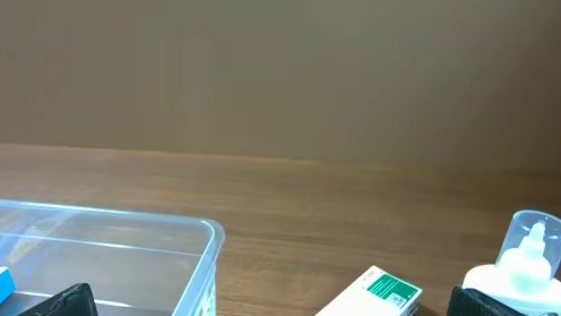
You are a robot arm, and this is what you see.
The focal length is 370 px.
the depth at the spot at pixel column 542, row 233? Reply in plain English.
The camera is separated from the spot at pixel column 542, row 233 by 0.209m.
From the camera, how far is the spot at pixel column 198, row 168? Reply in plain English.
The spot at pixel column 198, row 168 has a depth from the camera of 0.605m.
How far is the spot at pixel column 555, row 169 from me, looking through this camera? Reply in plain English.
The depth of the spot at pixel column 555, row 169 is 0.597m.
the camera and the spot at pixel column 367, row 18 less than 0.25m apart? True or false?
False.
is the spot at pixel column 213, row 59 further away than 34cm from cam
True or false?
True.
